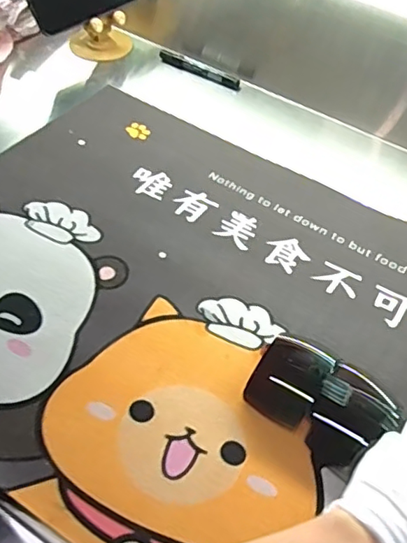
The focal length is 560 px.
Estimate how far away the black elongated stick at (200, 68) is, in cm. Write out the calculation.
Edges: (159, 54), (240, 86)
Actual size ≈ 13.2 cm
Size in the image = √((240 − 159)² + (86 − 54)²) = 87 px
Distance from the camera = focal length × actual size / size in the image = 560 × 13.2 / 87 = 85.0 cm
